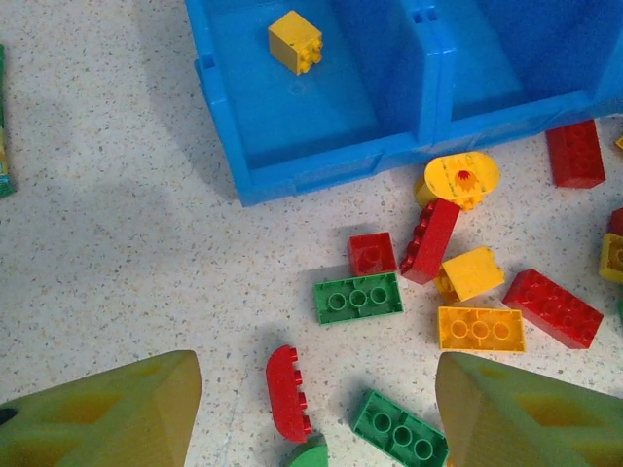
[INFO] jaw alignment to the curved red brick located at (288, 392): left 1.9 centimeters, then down 13.9 centimeters
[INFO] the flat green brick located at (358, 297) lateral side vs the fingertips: right
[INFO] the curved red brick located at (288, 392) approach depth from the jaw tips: 11.0 centimeters
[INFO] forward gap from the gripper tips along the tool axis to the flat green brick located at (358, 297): 17.2 centimeters
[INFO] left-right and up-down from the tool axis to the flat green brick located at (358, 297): right 3.2 centimeters, then down 10.5 centimeters
